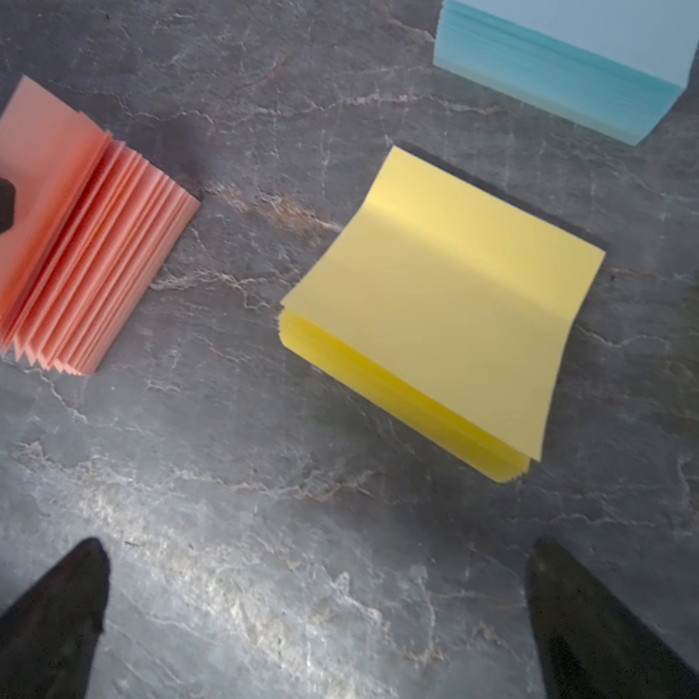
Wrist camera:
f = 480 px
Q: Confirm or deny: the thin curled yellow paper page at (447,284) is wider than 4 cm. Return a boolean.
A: true
